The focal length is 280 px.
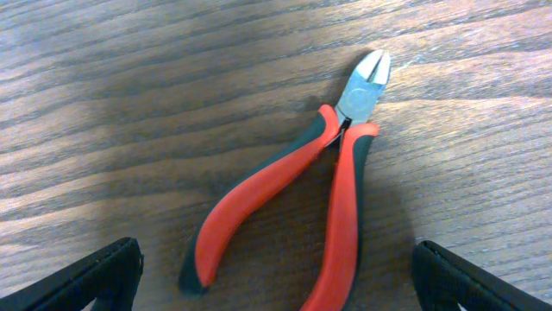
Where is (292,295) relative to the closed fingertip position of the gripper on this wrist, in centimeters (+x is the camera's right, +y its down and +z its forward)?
(0.6, 1.7, 0.6)

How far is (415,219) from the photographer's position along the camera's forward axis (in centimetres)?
10.2

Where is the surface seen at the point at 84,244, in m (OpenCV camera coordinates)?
(-0.078, 0.035, 0.112)

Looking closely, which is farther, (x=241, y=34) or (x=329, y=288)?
(x=241, y=34)

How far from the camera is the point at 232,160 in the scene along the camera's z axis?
0.366ft

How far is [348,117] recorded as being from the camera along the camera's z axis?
10.2 cm

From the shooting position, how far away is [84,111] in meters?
0.12

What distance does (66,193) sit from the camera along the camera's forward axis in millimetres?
116

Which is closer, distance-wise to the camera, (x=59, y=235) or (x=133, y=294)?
(x=133, y=294)

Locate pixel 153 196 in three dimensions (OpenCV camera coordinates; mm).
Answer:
(-50, 16, 112)

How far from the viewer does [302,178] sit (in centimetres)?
10.8

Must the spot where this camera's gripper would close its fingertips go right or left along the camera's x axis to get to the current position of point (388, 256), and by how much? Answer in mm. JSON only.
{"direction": "right", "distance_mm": 41}

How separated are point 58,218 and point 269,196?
0.294ft

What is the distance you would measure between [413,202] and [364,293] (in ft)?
0.12

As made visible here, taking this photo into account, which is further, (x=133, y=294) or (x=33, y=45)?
(x=33, y=45)

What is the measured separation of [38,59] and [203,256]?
4.76 inches

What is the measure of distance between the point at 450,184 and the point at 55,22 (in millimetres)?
186

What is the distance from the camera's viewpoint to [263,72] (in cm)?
11.7

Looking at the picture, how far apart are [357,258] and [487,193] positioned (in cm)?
5.5

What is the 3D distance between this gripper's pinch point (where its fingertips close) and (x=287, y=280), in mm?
14

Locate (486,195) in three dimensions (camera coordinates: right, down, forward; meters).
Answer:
(0.076, 0.014, 0.101)

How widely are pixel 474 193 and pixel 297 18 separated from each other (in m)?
0.10

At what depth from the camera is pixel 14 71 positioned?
128 mm

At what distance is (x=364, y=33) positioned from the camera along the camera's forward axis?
0.12 m

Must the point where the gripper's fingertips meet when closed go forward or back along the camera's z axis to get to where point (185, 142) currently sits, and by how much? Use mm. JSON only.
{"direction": "forward", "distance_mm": 20}
